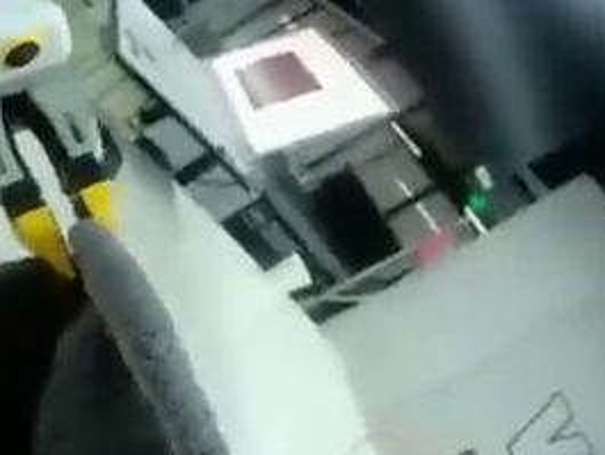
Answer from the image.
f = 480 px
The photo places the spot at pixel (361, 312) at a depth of two hundred ninety-one centimetres.
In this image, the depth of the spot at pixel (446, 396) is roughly two hundred fifty-six centimetres.
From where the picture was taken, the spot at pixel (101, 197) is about twenty-eight centimetres away.
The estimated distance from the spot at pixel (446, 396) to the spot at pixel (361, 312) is seventy-two centimetres.
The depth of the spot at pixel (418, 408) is two hundred fifty-nine centimetres.
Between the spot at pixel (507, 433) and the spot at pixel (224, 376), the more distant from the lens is the spot at pixel (507, 433).
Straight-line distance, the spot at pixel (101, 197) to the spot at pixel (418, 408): two hundred sixty-five centimetres.
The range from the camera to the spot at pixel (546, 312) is two hundred fifty-six centimetres.
